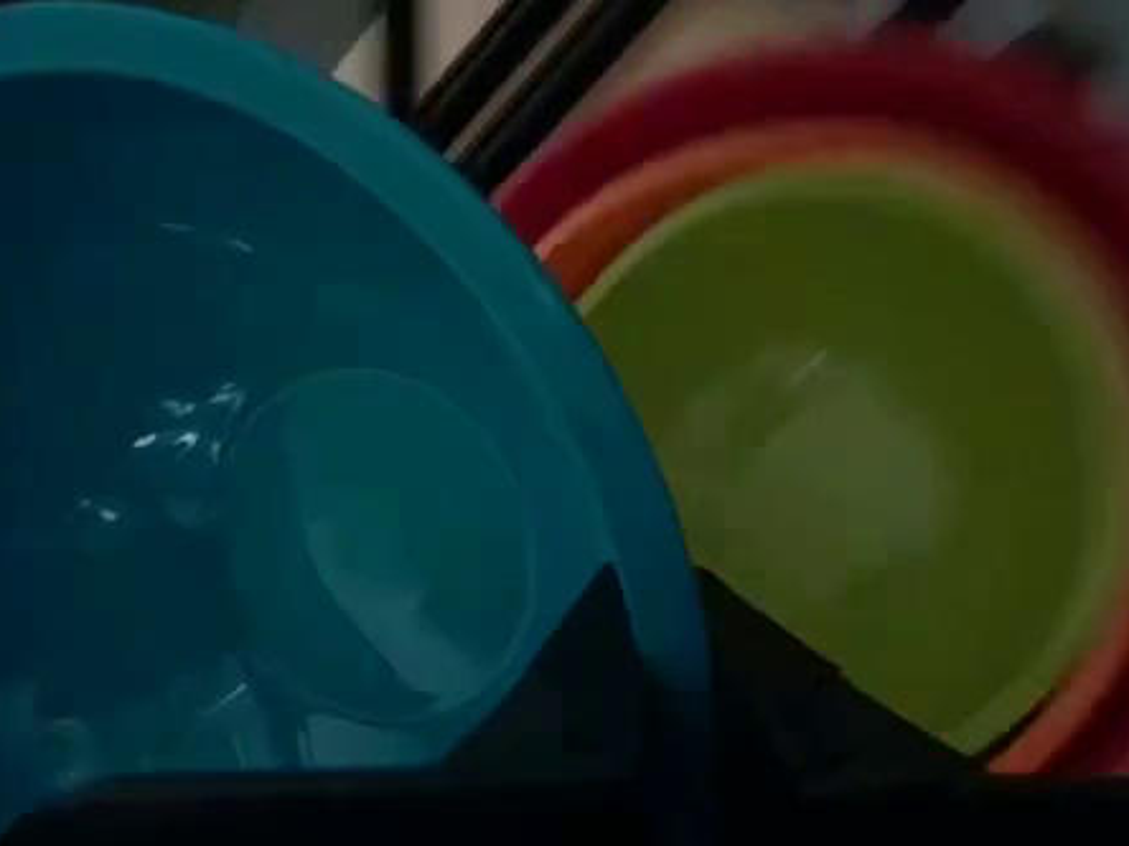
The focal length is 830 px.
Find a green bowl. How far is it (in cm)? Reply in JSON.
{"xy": [870, 359], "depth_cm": 27.6}
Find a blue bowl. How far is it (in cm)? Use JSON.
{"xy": [227, 473], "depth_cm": 14.4}
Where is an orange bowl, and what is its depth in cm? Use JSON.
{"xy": [662, 186], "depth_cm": 28.5}
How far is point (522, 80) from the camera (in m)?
0.356
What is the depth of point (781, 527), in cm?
28.6
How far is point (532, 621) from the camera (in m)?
0.128
